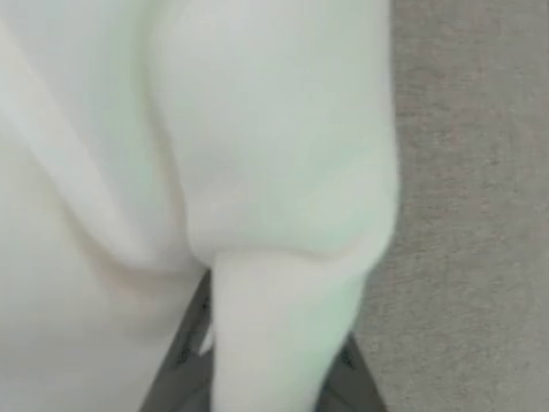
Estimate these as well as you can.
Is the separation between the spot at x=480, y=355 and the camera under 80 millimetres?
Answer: No
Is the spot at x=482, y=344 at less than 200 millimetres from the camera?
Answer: Yes
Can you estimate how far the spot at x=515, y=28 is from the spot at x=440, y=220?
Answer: Estimated: 64 millimetres.
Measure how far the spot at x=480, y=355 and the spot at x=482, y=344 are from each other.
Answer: That's roughly 3 millimetres.
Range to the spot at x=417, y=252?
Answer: That's 150 millimetres.
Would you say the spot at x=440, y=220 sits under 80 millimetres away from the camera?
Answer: No
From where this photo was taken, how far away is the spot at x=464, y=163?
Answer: The camera is 156 millimetres from the spot at x=464, y=163.
